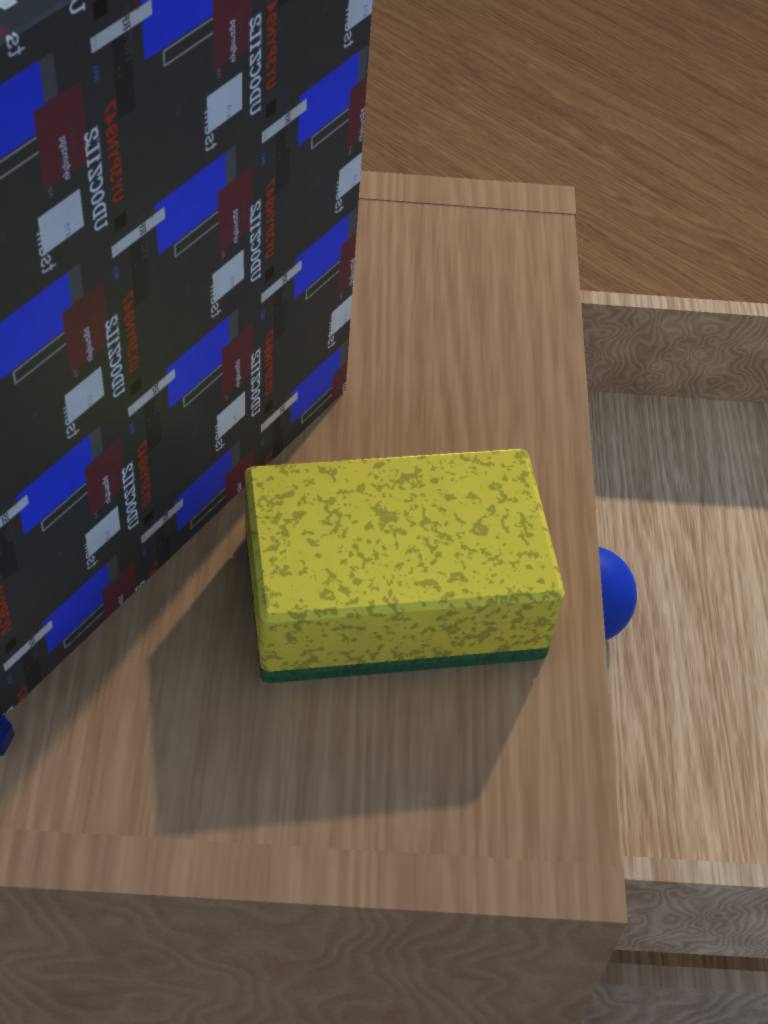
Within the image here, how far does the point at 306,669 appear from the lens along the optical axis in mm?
469

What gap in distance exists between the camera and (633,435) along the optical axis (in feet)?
2.181

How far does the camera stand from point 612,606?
0.566 m

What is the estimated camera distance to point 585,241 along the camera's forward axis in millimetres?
2742

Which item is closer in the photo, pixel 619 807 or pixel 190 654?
pixel 190 654

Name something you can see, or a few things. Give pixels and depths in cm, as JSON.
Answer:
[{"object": "sponge", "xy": [399, 565], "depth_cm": 45.7}]

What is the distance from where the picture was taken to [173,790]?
446 mm

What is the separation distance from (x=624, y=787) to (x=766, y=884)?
0.087 meters

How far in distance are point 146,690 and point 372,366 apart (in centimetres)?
16.2

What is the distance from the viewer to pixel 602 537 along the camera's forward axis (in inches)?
24.70

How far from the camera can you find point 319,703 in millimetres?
468

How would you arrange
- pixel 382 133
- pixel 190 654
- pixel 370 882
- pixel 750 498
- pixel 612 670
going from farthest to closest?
pixel 382 133, pixel 750 498, pixel 612 670, pixel 190 654, pixel 370 882

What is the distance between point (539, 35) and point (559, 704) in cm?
288.7

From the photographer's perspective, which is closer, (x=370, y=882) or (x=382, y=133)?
(x=370, y=882)

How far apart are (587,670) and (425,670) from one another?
53 mm

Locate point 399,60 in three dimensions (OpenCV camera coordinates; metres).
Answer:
(0.032, -0.933, 3.051)

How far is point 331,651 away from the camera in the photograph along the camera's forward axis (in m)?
0.461

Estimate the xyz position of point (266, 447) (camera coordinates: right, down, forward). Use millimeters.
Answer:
(-41, -23, 518)
